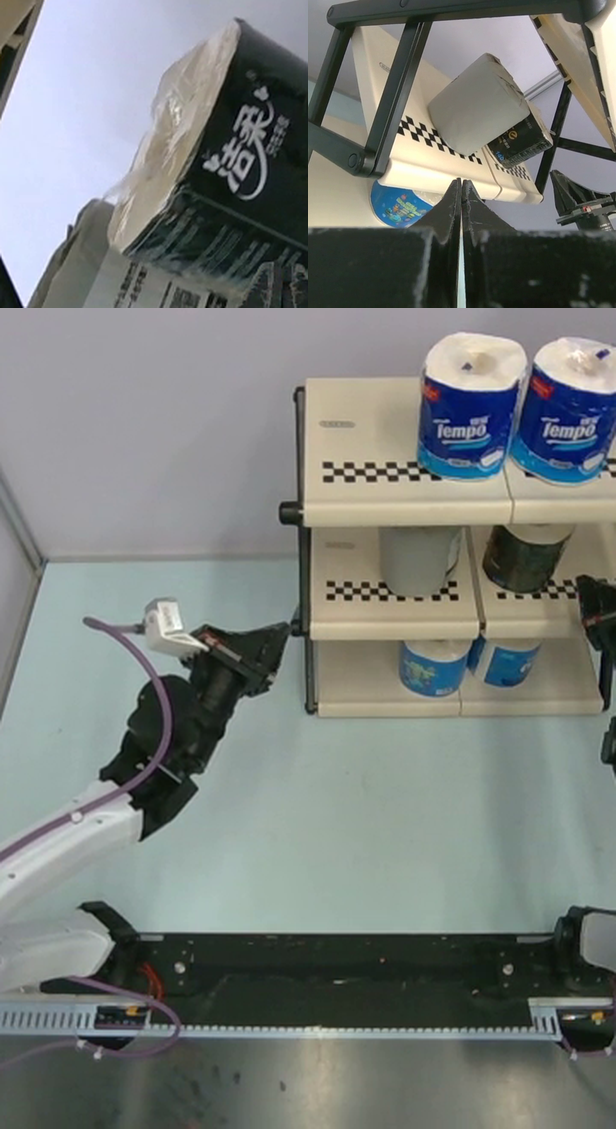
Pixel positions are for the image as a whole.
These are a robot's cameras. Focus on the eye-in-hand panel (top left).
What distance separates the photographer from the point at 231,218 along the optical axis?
18.9 cm

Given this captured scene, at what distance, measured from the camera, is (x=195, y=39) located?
54.0 centimetres

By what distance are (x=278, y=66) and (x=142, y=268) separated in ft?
0.474

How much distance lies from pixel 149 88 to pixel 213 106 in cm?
41.4

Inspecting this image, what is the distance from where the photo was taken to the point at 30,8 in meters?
0.346

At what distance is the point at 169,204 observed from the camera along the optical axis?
19.0 centimetres

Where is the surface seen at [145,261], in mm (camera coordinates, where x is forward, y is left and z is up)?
(213, 3, -39)

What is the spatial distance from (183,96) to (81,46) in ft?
1.225

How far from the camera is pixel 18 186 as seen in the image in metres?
0.764

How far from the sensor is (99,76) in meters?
0.606

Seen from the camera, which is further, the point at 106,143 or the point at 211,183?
the point at 106,143

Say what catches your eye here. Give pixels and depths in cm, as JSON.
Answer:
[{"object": "dark roll", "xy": [296, 192], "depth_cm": 19.0}]

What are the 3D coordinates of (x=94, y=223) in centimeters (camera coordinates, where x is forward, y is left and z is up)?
(31.1, 3.0, -3.6)

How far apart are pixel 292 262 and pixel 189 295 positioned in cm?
11.6

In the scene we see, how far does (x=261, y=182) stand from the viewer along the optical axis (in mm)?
187

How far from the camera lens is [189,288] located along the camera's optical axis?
30.4 cm

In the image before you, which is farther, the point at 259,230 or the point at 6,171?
the point at 6,171

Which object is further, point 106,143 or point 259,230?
point 106,143
